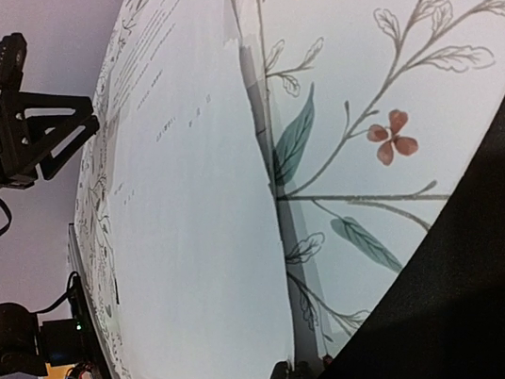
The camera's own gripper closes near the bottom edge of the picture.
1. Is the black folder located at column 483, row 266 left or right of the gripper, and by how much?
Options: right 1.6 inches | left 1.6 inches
right 1.6 inches
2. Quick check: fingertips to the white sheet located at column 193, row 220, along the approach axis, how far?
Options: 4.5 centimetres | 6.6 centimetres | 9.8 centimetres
6.6 centimetres
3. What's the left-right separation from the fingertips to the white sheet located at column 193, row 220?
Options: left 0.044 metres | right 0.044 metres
left 0.044 metres
